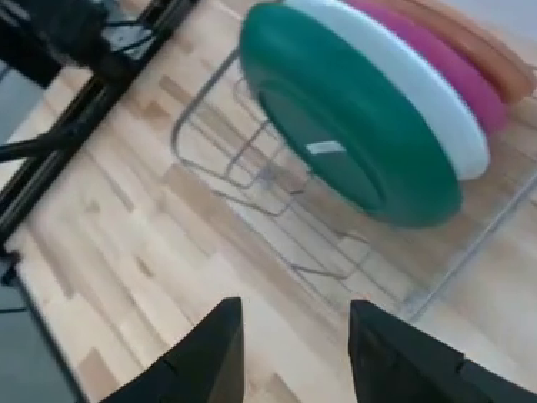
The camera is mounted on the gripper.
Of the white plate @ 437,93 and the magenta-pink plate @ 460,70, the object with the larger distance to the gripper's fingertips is the magenta-pink plate.
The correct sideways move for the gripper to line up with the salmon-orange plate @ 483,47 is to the right.
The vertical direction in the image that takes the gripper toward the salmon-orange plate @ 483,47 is up.
